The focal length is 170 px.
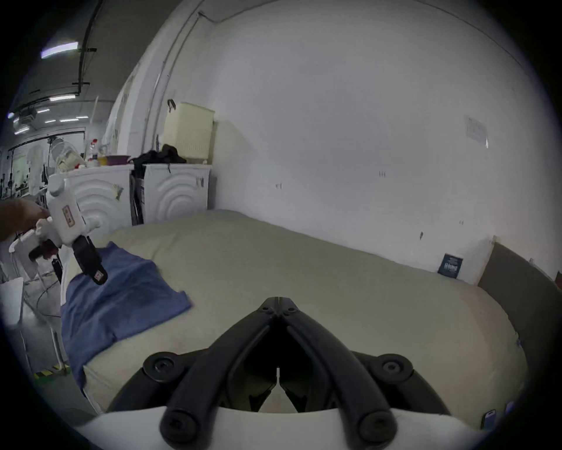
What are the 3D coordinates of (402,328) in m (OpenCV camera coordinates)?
(0.347, 0.296, 0.334)

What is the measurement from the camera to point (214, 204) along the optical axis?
1.464 meters

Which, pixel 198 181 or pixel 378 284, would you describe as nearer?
pixel 378 284

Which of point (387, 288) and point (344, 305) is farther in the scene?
point (387, 288)

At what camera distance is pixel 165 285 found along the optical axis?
0.384 m

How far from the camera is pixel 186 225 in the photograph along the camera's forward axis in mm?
834

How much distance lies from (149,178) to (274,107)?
978mm

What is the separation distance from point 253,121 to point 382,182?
100.7 centimetres

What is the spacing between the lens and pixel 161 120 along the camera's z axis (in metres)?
1.264

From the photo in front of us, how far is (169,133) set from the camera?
96.8cm

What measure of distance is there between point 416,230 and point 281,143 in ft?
3.376

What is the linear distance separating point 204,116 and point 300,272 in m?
1.386

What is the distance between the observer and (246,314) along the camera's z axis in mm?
364

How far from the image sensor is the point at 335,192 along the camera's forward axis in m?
0.967

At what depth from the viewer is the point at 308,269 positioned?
2.041ft

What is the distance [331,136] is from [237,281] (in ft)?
3.086

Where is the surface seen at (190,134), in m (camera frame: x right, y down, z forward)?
(-0.709, -0.707, 1.056)

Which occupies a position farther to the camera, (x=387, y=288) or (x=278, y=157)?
(x=278, y=157)

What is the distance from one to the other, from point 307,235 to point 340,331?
0.703 metres

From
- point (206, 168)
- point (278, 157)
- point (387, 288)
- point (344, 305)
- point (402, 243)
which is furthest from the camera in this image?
point (206, 168)

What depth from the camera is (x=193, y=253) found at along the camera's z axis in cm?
58.0

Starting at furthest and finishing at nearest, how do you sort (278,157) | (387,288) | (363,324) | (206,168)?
(206,168) → (278,157) → (387,288) → (363,324)

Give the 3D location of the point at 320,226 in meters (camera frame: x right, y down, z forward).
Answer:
(0.249, 0.005, 1.049)
